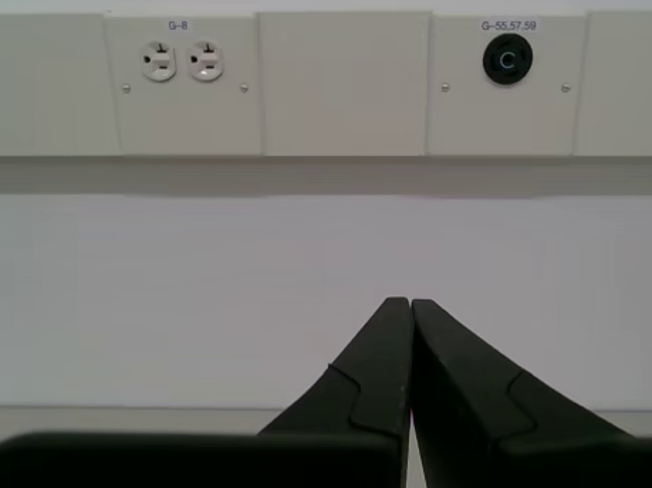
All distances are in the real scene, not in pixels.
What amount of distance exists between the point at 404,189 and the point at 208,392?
0.315m

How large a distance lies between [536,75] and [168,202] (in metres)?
0.354

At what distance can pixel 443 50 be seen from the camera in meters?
0.421

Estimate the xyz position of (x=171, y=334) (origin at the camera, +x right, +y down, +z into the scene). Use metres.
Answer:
(-0.164, 0.096, 0.601)

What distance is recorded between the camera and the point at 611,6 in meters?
0.422

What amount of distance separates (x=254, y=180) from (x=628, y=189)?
35.5 centimetres

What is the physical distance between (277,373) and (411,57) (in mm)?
361

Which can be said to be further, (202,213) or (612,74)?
(202,213)

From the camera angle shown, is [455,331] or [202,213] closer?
[455,331]

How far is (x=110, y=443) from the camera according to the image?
3.6 cm

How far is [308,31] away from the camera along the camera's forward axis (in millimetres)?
424

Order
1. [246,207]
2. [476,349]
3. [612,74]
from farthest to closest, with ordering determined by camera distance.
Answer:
[246,207]
[612,74]
[476,349]

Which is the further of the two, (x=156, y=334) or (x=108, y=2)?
(x=156, y=334)

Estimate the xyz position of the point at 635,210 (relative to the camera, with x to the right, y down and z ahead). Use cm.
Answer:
(29.7, -3.2, 50.8)

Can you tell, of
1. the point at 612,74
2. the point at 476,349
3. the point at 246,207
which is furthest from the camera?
the point at 246,207

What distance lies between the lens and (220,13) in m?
0.426

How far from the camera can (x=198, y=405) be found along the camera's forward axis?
63.1 cm

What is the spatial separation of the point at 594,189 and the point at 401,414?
1.675 feet

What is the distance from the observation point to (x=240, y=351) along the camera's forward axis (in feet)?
1.972

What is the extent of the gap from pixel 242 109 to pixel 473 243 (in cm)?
25.4

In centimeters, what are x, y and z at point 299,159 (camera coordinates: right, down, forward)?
(-2.5, -7.9, 51.6)

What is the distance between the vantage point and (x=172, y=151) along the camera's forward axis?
1.553ft

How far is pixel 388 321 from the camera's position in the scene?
9.4 centimetres
